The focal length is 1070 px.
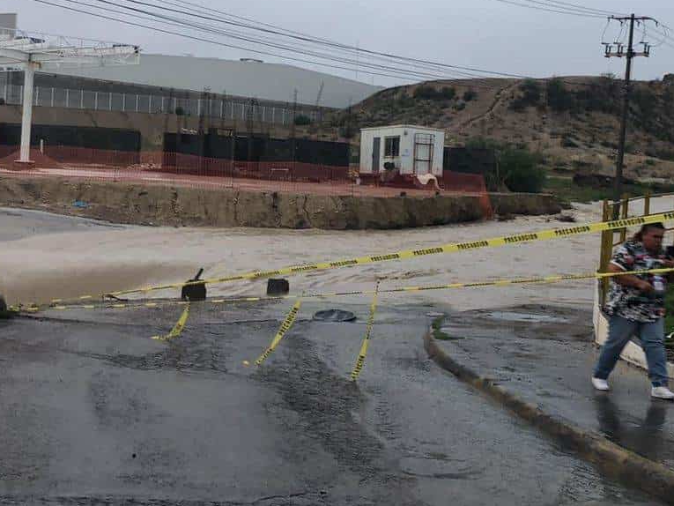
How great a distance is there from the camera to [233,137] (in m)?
41.7

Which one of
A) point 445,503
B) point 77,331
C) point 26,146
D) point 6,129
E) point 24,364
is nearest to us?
point 445,503

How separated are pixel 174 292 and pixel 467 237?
1606cm

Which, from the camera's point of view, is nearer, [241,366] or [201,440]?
[201,440]

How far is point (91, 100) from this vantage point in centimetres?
7205

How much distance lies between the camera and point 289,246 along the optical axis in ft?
98.2

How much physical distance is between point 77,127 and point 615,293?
4908 cm

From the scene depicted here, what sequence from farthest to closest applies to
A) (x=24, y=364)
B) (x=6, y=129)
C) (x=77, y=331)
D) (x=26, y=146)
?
(x=6, y=129)
(x=26, y=146)
(x=77, y=331)
(x=24, y=364)

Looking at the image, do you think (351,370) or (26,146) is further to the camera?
(26,146)

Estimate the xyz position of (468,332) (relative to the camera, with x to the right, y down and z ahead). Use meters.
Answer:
(1.64, 0.99, 13.29)

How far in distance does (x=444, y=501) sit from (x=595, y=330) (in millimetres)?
7481

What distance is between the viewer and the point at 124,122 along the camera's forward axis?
70244 millimetres

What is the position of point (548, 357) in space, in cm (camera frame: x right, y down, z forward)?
(225, 111, 1133)

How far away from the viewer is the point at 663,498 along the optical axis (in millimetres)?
6445

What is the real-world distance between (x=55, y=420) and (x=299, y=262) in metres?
19.8

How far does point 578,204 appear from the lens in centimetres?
5150

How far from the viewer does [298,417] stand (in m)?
8.17

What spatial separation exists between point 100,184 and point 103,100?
1519 inches

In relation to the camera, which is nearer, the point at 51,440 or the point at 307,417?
the point at 51,440

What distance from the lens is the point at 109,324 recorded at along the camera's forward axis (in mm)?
13290

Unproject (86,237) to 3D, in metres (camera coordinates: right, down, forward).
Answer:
(-6.68, -0.43, 29.31)

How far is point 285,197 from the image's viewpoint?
34795 millimetres

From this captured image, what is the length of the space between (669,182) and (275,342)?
6811cm
